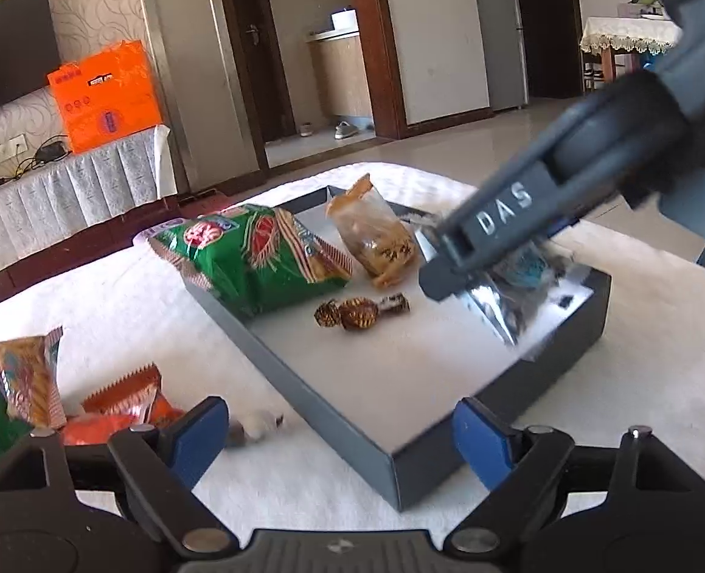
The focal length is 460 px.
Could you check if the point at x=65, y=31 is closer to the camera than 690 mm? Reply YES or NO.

NO

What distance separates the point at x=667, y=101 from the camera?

85 mm

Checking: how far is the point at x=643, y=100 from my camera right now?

86 mm

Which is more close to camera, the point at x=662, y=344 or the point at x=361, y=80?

The point at x=662, y=344

